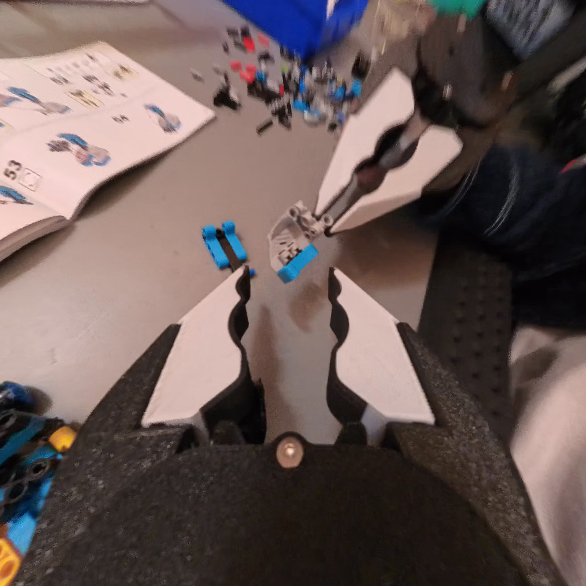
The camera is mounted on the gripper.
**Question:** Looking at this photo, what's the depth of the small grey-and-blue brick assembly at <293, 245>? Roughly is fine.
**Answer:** About 15 cm.

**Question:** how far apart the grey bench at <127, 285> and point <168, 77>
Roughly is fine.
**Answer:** Somewhere around 24 cm.

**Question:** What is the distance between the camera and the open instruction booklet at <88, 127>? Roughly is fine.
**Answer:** 19 cm from the camera.

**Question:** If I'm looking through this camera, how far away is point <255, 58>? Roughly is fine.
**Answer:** Its depth is about 33 cm.

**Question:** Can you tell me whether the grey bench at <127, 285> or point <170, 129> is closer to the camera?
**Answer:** The grey bench at <127, 285> is closer to the camera.

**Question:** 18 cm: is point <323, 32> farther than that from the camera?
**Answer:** yes

